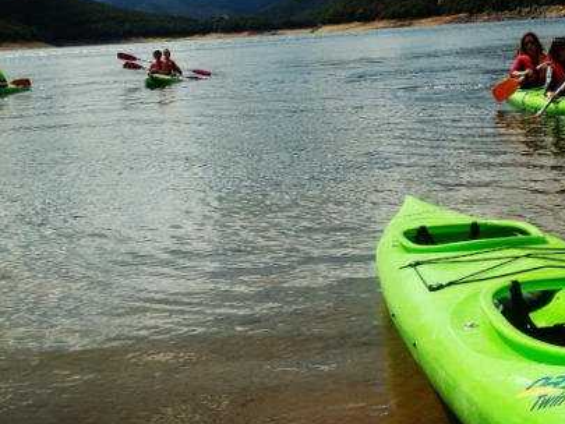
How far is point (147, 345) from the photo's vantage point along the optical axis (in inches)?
248

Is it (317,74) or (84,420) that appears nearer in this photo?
(84,420)

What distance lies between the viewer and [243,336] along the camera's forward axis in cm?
624

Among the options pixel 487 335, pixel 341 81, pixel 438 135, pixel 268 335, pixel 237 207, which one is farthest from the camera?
pixel 341 81

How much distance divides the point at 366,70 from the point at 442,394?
3471 cm

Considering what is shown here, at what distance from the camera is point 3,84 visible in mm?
33502

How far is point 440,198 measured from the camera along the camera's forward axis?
32.9 feet

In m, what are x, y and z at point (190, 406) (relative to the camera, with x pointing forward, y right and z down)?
(5.24, -0.55, 1.20)

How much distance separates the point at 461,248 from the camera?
5.74 m

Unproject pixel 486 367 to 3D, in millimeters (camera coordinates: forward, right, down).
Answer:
(3877, 978, 749)

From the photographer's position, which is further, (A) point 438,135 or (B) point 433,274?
(A) point 438,135

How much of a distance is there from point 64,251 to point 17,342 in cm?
261

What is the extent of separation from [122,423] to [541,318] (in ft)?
8.52

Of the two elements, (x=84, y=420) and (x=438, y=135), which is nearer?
(x=84, y=420)

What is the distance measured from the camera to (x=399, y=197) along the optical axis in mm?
10340

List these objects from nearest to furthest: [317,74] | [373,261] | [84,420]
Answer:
[84,420]
[373,261]
[317,74]

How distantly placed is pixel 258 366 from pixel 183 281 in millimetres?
2195

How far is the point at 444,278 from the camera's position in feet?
17.2

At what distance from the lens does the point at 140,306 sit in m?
7.15

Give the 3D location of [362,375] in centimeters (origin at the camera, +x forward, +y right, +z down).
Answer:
(532, 52, 106)

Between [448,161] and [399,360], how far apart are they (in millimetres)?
7552

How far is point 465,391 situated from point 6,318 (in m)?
4.57

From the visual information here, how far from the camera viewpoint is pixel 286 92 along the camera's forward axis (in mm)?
29097
